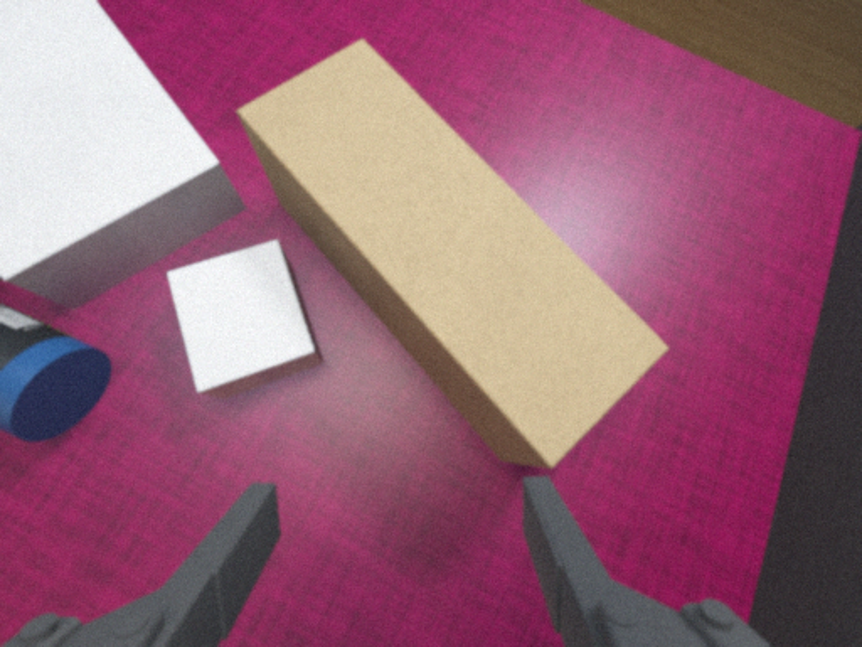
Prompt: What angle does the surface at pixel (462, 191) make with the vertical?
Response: 90 deg

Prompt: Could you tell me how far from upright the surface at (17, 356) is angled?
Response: 67 deg

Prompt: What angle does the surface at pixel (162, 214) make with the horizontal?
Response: 90 deg

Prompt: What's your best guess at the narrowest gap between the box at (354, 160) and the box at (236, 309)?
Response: 2.2 cm

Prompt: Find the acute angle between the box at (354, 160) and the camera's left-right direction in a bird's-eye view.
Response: 49 deg

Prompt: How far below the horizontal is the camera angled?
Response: 73 deg

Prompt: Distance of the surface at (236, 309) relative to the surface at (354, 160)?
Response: 11.1 cm

